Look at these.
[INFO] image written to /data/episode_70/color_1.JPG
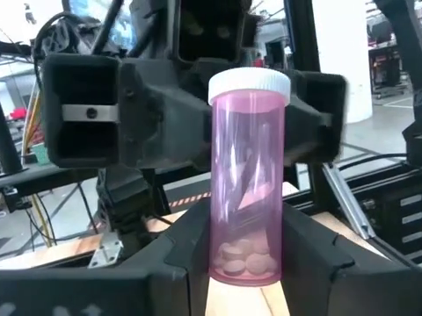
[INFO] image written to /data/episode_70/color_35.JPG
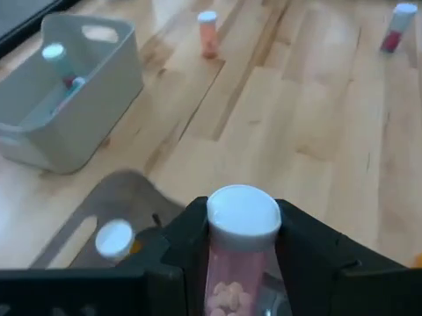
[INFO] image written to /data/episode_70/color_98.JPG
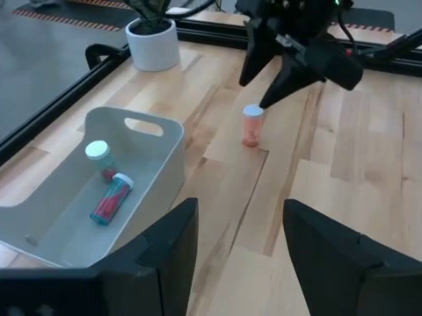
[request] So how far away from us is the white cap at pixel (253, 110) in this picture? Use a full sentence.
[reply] Along the camera's viewing axis, the white cap at pixel (253, 110) is 38.0 cm out.
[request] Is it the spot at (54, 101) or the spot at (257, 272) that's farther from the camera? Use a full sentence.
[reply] Comparing how far the spot at (54, 101) and the spot at (257, 272) are from the camera, the farther is the spot at (54, 101).
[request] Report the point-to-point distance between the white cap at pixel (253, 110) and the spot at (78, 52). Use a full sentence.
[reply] Measured in 3D, the distance from the white cap at pixel (253, 110) to the spot at (78, 52) is 263.3 cm.
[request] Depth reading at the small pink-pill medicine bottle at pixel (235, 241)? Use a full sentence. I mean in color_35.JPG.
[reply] The distance from the camera to the small pink-pill medicine bottle at pixel (235, 241) is 9.0 cm.
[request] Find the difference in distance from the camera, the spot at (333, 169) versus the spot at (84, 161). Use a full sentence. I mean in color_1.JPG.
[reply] How much farther the spot at (333, 169) is than the spot at (84, 161) from the camera: 31.7 cm.
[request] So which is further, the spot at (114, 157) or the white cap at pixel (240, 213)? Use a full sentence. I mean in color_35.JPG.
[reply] Of the spot at (114, 157) and the white cap at pixel (240, 213), the one with the larger depth is the spot at (114, 157).
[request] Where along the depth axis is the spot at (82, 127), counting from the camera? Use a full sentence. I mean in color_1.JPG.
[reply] From where the picture was taken, the spot at (82, 127) is about 16.9 cm away.
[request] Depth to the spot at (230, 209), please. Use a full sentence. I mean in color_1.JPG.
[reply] From the lens, the spot at (230, 209) is about 8.6 cm away.
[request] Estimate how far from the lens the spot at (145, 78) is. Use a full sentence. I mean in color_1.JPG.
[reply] From where the picture was taken, the spot at (145, 78) is about 14.7 cm away.
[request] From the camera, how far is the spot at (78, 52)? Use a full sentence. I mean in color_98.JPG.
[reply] Relative to the camera, the spot at (78, 52) sits at a depth of 253.9 cm.
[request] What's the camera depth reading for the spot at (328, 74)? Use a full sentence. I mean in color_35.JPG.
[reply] From the lens, the spot at (328, 74) is about 39.8 cm away.
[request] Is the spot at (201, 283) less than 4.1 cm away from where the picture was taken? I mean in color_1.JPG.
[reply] No.
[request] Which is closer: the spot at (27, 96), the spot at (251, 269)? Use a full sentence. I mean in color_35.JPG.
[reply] When the spot at (27, 96) and the spot at (251, 269) are compared by distance to the camera, the closer is the spot at (251, 269).
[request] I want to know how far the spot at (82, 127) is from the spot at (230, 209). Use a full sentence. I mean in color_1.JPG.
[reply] From the spot at (82, 127) to the spot at (230, 209) it is 12.2 cm.
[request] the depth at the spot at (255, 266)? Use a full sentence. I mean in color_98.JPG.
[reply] Along the camera's viewing axis, the spot at (255, 266) is 30.2 cm out.
